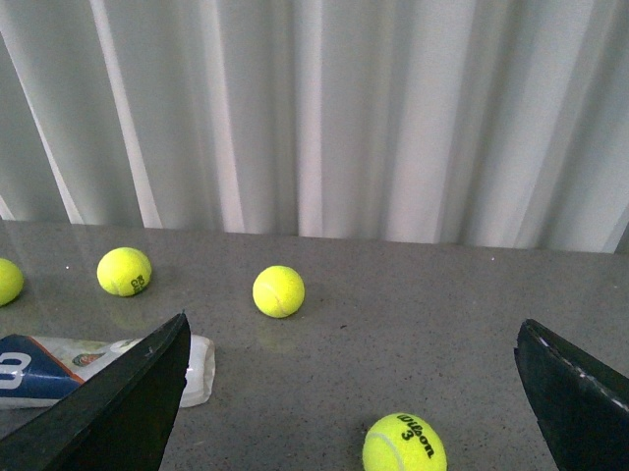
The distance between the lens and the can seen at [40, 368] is 0.357 meters.
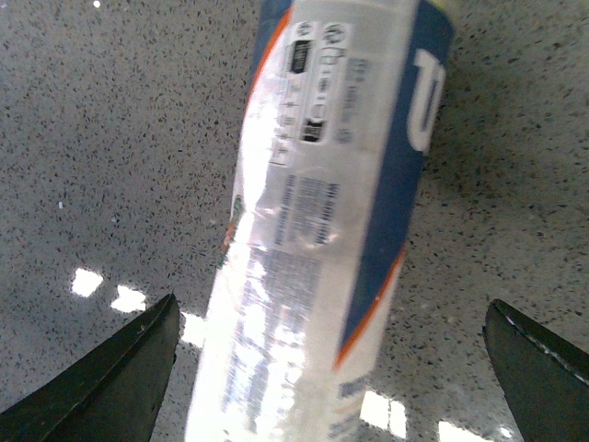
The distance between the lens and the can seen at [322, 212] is 0.102 meters.
